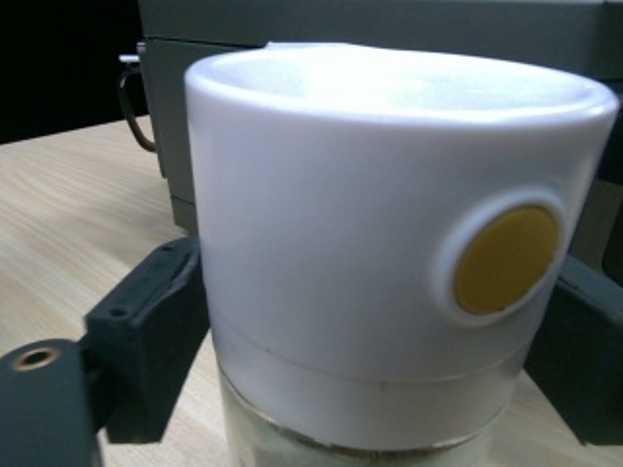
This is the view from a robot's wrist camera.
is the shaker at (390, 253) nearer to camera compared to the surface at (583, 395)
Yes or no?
yes
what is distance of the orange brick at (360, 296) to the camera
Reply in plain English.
I can't answer that: there isn't an orange brick in the photo.
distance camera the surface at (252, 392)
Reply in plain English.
Estimated at 6.2 cm.
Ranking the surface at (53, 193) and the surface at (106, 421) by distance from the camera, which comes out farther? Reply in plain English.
The farther one is the surface at (53, 193).
